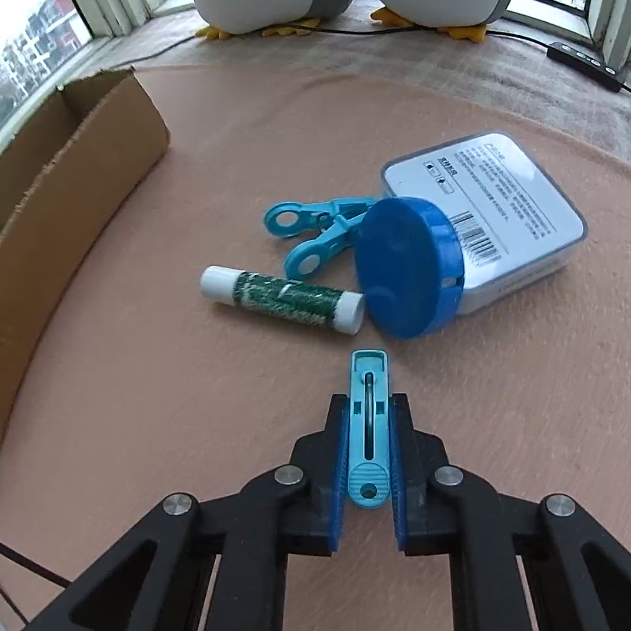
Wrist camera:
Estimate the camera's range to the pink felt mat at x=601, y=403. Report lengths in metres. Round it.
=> 0.12 metres
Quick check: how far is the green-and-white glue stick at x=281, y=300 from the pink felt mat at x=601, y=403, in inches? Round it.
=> 5 inches
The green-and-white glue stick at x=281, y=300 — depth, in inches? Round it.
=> 5 inches
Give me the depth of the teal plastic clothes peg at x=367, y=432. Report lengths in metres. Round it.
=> 0.10 metres
